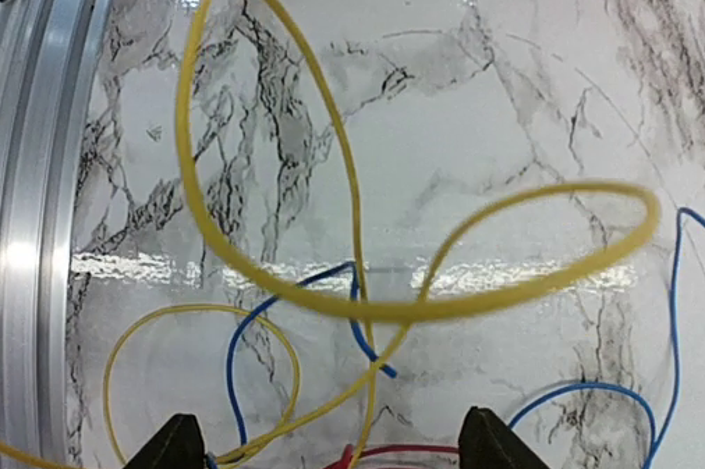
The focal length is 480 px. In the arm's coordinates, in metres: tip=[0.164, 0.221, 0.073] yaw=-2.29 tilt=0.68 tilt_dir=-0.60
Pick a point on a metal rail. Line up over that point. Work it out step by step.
Metal rail: pixel (20, 215)
Spot straight below the gripper: (348, 391)
Error right in the picture ≈ -0.145 m
Error up in the picture ≈ 0.064 m
Picture right, in the arm's axes = (cos(yaw), sin(yaw)) = (cos(-2.29), sin(-2.29)) = (-0.659, -0.752)
Picture up, in the arm's axes = (-sin(yaw), cos(yaw)) = (0.752, -0.659)
Move = error right × picture right + error up × picture up = -0.145 × (-0.659, -0.752) + 0.064 × (0.752, -0.659) = (0.144, 0.067) m
New position = tip + move = (0.164, 0.221) + (0.144, 0.067) = (0.308, 0.288) m
Distance to move = √(0.144² + 0.067²) = 0.159 m
Lined up before the move (within 0.02 m)? 0.159 ≥ 0.02, so no
